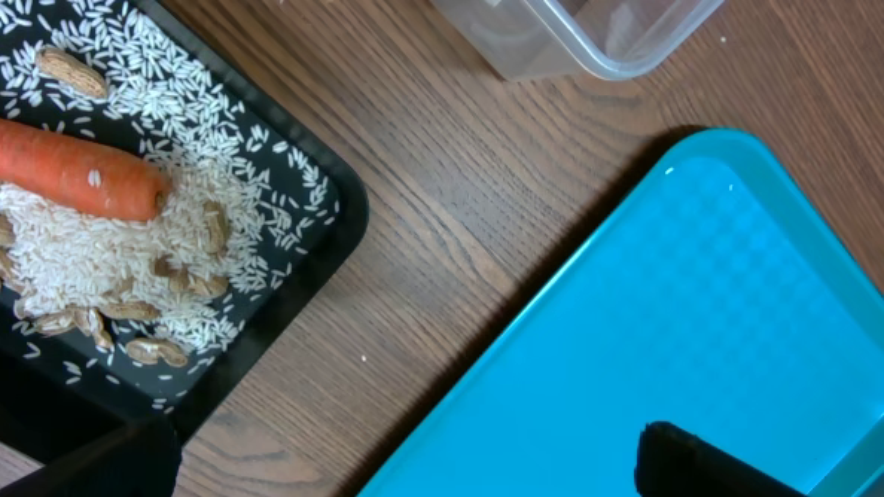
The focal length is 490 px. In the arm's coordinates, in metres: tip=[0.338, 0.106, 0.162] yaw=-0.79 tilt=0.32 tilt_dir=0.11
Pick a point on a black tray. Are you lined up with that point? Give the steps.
Black tray: pixel (2, 392)
Spot straight below the gripper: (344, 267)
Error right in the picture ~ -0.160 m
Error up in the picture ~ -0.051 m
Picture right, in the arm's axes = (cos(yaw), sin(yaw)) = (cos(-0.79), sin(-0.79)) = (0.704, -0.710)
Picture up, in the arm's axes = (-sin(yaw), cos(yaw)) = (0.710, 0.704)
Move = error right * picture right + error up * picture up = -0.160 * (0.704, -0.710) + (-0.051) * (0.710, 0.704) = (-0.149, 0.078) m
Goal = tip + move = (0.338, 0.106) + (-0.149, 0.078) = (0.189, 0.184) m
Distance to move = sqrt((-0.149)**2 + 0.078**2) = 0.168 m
Lined up (within 0.02 m)? 0.168 >= 0.02, so no
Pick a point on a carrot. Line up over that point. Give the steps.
Carrot: pixel (55, 164)
Spot straight below the gripper: (344, 267)
Error right in the picture ~ -0.118 m
Error up in the picture ~ 0.052 m
Picture right, in the arm's axes = (cos(yaw), sin(yaw)) = (cos(-0.79), sin(-0.79)) = (0.704, -0.710)
Picture up, in the arm's axes = (-sin(yaw), cos(yaw)) = (0.710, 0.704)
Move = error right * picture right + error up * picture up = -0.118 * (0.704, -0.710) + 0.052 * (0.710, 0.704) = (-0.046, 0.120) m
Goal = tip + move = (0.338, 0.106) + (-0.046, 0.120) = (0.292, 0.226) m
Distance to move = sqrt((-0.046)**2 + 0.120**2) = 0.129 m
Lined up before the move (within 0.02 m)? 0.129 >= 0.02, so no
